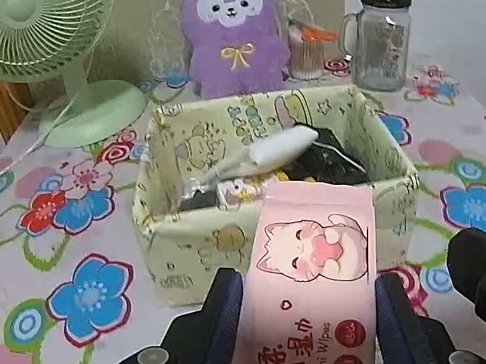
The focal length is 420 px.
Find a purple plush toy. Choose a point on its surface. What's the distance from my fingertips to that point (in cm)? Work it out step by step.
Where the fingertips would meet: at (303, 281), depth ≈ 13.1 cm
Purple plush toy: at (236, 33), depth ≈ 52.8 cm
Forward = object depth - fingertip depth = 52.8 - 13.1 = 39.7 cm
Right of the fingertips ≈ -9.0 cm
Down from the fingertips ≈ -22.2 cm
Total distance = √(forward² + right² + down²) = √(39.7² + (-9.0)² + (-22.2)²) = 46.4 cm
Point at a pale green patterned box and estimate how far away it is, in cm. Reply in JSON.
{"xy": [192, 241], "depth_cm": 25.9}
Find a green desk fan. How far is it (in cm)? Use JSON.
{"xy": [31, 6], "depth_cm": 34.2}
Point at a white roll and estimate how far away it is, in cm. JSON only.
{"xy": [280, 147], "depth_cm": 31.8}
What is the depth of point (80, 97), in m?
0.522
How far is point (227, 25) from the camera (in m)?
0.526
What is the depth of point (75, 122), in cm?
51.0
